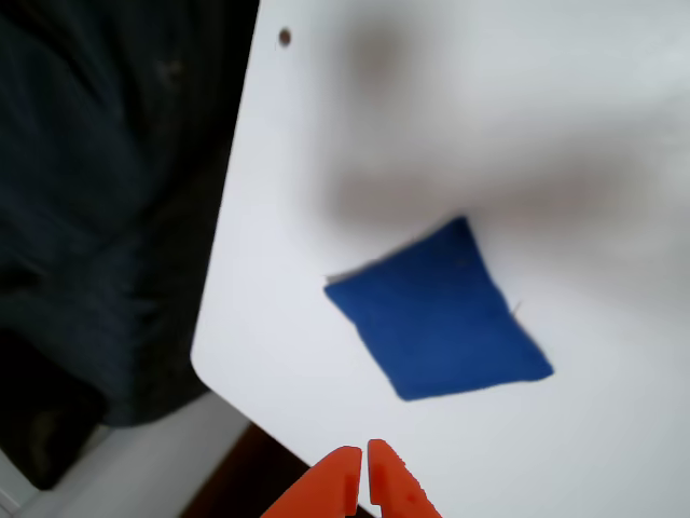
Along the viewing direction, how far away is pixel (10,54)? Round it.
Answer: 29 cm
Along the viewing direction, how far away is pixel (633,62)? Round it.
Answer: 15 cm
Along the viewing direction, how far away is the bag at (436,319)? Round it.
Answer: 25 cm
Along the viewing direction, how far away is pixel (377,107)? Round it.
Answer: 21 cm
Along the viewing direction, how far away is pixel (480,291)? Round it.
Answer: 22 cm
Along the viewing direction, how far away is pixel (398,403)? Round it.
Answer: 29 cm
